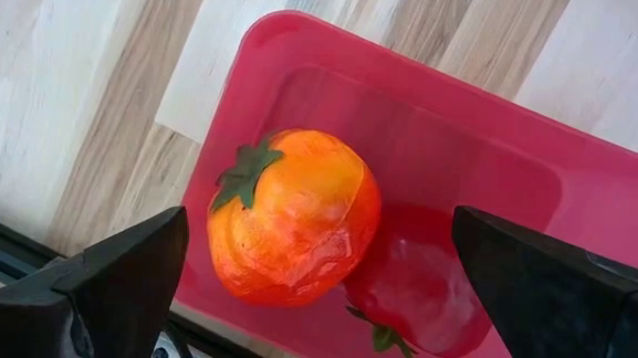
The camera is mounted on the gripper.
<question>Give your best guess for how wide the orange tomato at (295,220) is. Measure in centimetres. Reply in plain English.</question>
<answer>The real-world width of the orange tomato at (295,220) is close to 6.3 centimetres.</answer>
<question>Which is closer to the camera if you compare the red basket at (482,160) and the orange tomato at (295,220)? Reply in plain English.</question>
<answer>In this photo, of the red basket at (482,160) and the orange tomato at (295,220), the one closer to the camera is the orange tomato.</answer>
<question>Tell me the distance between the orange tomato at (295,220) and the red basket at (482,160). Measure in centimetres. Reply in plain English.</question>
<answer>The orange tomato at (295,220) and the red basket at (482,160) are 12.8 centimetres apart.</answer>
